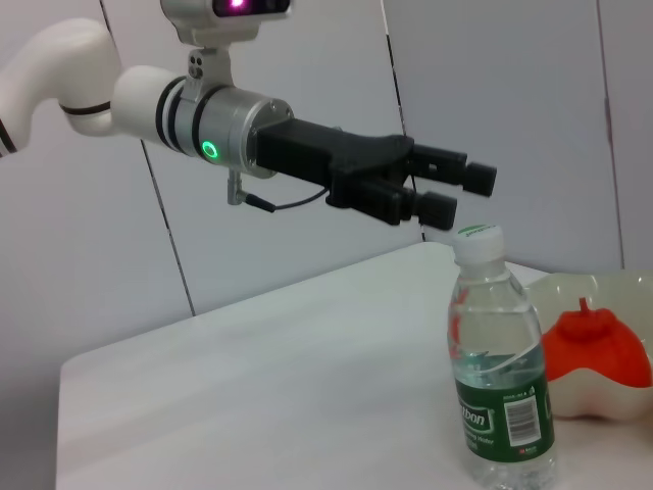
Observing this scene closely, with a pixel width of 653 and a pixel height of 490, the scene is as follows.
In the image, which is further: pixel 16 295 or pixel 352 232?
pixel 352 232

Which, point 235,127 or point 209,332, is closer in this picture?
point 235,127

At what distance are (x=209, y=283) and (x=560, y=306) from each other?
1.725 ft

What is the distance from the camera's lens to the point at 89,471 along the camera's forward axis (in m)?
0.563

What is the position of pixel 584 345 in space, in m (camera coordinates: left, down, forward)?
(-0.192, 0.076, 0.477)

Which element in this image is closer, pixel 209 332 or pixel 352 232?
pixel 209 332

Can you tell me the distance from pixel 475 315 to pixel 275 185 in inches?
23.43

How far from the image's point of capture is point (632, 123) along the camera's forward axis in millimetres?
621

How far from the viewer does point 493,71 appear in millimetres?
779

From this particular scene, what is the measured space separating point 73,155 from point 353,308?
42.7cm

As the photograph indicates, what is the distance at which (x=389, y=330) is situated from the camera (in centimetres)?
72.5

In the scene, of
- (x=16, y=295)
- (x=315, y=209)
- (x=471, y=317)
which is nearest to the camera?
(x=471, y=317)

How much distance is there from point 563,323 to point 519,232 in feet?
1.168

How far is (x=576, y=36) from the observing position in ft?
2.129

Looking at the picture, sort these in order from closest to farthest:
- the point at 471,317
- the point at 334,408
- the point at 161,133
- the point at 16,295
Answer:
the point at 471,317
the point at 161,133
the point at 334,408
the point at 16,295

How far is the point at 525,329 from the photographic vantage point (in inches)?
15.48

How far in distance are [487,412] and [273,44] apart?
66.5cm

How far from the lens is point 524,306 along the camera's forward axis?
395 millimetres

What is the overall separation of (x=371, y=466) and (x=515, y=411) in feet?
0.455

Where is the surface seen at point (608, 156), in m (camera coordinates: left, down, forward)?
(-0.291, -0.095, 0.661)

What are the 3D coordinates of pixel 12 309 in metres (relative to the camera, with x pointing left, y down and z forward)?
(0.433, 0.086, 0.843)

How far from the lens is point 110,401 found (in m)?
0.695

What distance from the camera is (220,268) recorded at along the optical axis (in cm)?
93.9
